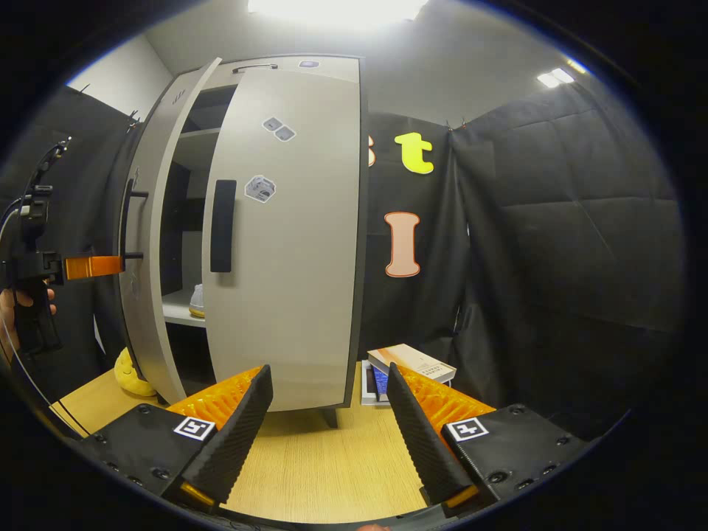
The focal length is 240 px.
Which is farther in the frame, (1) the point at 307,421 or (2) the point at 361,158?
(1) the point at 307,421

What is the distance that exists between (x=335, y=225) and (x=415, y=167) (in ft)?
2.687

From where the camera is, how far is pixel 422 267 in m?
0.987

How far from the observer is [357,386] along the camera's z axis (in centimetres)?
62.7

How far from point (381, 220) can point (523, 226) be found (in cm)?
55.1

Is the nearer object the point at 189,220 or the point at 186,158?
the point at 186,158

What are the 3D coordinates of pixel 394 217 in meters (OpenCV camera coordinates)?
(0.167, -0.221, 0.941)

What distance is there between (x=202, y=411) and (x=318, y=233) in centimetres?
29.3

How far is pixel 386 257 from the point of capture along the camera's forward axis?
943 mm

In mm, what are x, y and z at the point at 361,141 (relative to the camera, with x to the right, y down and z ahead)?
(17, -239, 350)

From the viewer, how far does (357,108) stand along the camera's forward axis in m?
0.344

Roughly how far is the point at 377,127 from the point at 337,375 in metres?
1.111

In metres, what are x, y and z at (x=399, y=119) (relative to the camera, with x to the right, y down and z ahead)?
(0.248, -0.833, 0.956)

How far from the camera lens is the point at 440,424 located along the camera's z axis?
0.245 ft

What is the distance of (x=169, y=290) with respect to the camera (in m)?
0.512

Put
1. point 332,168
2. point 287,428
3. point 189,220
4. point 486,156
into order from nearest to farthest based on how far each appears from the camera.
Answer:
1. point 332,168
2. point 287,428
3. point 189,220
4. point 486,156

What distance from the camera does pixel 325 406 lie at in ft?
1.208

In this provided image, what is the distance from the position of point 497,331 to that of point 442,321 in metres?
0.288

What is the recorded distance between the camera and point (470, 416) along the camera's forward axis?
0.251 feet

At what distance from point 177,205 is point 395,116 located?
1.073m

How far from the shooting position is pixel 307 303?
0.331 metres

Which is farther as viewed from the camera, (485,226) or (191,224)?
(485,226)

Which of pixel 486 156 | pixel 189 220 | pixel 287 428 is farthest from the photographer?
pixel 486 156
